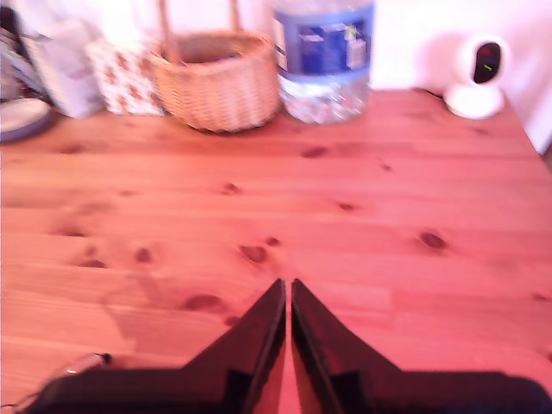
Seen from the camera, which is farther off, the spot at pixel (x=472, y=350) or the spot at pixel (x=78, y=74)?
The spot at pixel (x=78, y=74).

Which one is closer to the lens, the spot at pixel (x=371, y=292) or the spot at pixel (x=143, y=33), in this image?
The spot at pixel (x=371, y=292).

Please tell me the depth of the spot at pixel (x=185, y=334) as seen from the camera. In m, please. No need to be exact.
0.37 metres.

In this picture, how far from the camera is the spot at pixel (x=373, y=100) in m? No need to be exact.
0.71 metres.

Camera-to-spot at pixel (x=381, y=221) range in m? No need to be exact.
0.46 metres.

